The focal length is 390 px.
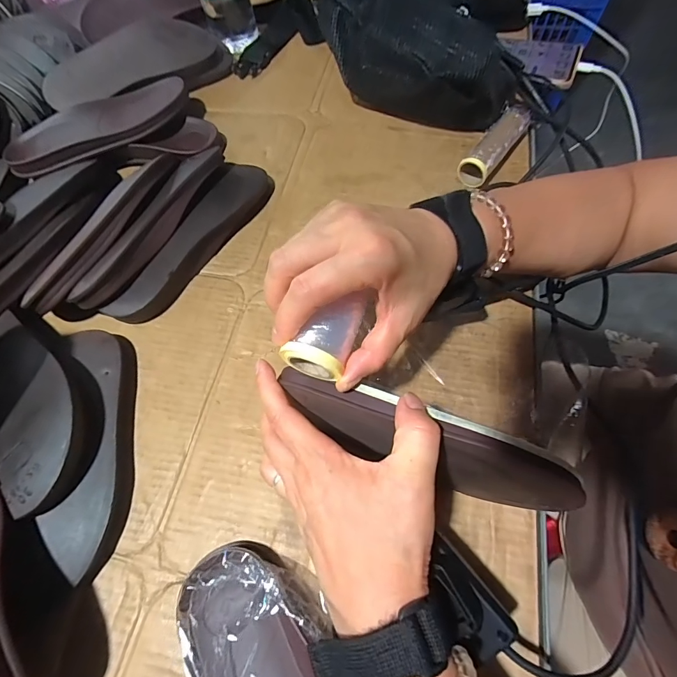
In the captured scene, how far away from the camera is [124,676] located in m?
0.240

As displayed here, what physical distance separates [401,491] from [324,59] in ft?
1.786

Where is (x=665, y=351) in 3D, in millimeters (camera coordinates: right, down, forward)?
(935, 37, 1103)

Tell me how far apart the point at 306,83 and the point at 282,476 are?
480mm

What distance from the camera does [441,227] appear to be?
0.248 metres

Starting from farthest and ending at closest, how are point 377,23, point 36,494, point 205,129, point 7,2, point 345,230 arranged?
point 7,2 → point 205,129 → point 377,23 → point 36,494 → point 345,230

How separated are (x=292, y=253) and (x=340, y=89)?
14.98 inches

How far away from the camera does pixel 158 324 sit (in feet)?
1.151

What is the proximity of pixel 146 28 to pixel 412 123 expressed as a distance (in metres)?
0.340

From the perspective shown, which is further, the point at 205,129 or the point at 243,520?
the point at 205,129

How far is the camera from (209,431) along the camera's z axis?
304 millimetres

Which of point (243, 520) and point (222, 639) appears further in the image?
point (243, 520)

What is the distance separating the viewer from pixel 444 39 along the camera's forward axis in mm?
399

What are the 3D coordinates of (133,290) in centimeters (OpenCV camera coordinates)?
(-18.2, -4.3, 34.3)

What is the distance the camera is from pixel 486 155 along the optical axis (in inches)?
15.42

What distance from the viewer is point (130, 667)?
0.242 meters

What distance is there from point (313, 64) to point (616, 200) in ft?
1.349

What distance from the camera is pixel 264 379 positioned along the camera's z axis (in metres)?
0.254

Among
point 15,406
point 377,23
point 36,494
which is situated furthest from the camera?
point 377,23

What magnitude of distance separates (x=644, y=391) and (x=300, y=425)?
0.423 metres

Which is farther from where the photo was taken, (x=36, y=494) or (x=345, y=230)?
(x=36, y=494)

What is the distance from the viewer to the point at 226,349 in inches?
13.24

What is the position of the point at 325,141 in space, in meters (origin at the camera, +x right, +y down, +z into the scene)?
(-0.015, -0.228, 0.445)
